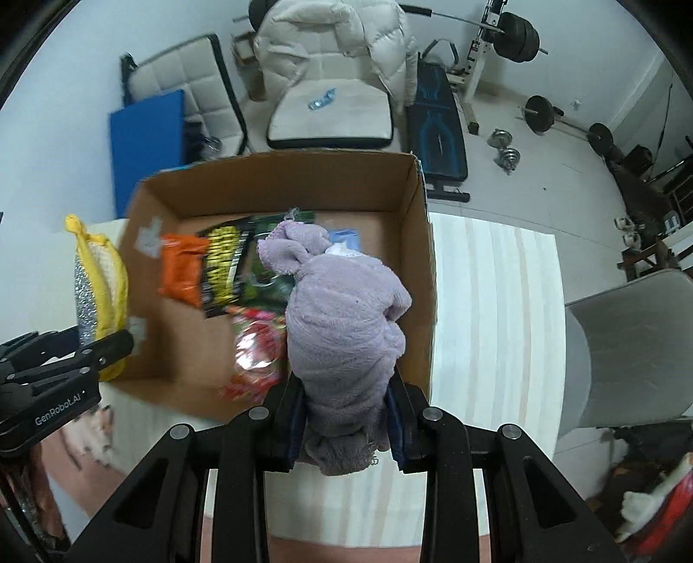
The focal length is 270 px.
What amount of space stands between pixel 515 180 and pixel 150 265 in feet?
4.724

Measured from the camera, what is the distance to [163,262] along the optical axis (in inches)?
10.01

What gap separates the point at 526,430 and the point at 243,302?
37.2cm

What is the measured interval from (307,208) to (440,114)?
1.112 m

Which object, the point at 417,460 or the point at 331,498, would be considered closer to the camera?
the point at 417,460

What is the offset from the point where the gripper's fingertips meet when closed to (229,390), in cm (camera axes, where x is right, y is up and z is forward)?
(-12.9, -6.4, 12.0)

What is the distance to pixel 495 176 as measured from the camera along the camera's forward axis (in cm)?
106.1

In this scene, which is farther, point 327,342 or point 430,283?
point 430,283

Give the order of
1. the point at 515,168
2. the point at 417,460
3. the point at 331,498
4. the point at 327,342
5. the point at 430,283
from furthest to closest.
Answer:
the point at 515,168, the point at 331,498, the point at 430,283, the point at 327,342, the point at 417,460

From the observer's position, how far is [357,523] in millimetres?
232

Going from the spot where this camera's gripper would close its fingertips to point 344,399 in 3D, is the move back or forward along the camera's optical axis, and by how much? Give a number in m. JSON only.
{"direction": "back", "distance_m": 0.036}

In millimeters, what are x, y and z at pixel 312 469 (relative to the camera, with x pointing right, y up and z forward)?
(-42, -193, 248)

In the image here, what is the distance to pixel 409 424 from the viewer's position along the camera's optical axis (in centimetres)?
7.6

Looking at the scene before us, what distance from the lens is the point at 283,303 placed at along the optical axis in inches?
9.77

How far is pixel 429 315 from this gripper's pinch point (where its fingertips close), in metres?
0.084

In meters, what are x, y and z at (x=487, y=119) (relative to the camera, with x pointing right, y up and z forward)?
(0.809, 1.032, 1.159)

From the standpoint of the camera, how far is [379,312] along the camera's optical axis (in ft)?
0.318

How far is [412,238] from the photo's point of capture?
0.239 meters

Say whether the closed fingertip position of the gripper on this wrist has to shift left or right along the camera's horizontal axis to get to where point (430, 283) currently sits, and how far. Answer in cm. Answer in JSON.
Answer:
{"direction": "right", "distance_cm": 5.8}

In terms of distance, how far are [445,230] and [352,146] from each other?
0.568 m

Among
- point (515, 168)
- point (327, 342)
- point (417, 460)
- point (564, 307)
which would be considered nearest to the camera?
point (417, 460)

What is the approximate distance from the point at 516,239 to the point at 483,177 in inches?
38.42

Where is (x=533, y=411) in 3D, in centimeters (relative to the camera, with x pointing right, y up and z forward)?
(23.5, -14.9, 25.7)

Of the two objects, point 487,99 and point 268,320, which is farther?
point 487,99

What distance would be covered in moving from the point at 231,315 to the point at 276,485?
204mm

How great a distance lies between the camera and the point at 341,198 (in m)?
0.279

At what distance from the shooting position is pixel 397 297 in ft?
0.358
